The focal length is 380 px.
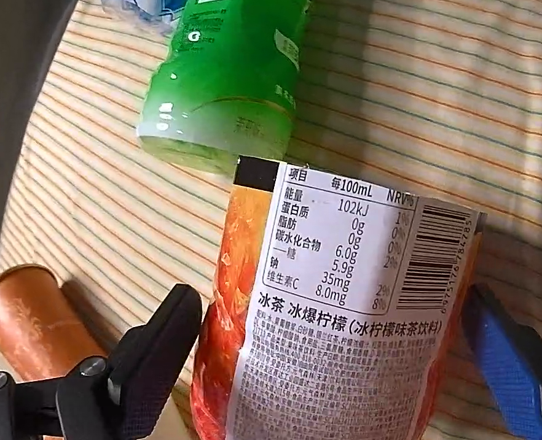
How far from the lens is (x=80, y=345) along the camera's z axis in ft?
0.633

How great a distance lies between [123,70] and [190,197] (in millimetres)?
111

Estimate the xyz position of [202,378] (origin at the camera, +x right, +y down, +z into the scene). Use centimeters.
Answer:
(-2.1, 4.7, 10.4)

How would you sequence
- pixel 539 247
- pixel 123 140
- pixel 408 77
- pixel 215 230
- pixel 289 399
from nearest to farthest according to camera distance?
pixel 289 399 → pixel 539 247 → pixel 408 77 → pixel 215 230 → pixel 123 140

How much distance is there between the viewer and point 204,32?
0.435 feet

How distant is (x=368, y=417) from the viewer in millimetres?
84

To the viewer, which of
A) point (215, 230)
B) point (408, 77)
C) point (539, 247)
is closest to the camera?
point (539, 247)

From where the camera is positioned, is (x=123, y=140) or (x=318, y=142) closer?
(x=318, y=142)

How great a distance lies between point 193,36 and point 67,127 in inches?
6.82

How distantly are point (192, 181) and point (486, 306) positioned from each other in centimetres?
15.7

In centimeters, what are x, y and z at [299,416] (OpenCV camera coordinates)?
(0.5, 4.9, 8.5)

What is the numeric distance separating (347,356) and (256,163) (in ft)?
0.167

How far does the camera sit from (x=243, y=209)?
95mm

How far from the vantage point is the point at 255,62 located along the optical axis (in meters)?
0.133

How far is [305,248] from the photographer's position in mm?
83

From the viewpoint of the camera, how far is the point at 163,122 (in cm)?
13.1

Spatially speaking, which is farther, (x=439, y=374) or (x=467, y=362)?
(x=467, y=362)

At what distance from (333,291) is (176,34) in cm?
12.4

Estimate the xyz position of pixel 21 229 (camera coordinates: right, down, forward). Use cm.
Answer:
(-21.5, 1.3, 27.3)

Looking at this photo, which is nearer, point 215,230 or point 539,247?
point 539,247

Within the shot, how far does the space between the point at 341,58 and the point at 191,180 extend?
0.330 feet

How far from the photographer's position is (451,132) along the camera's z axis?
14.6 cm

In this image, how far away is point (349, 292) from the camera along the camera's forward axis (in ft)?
0.263
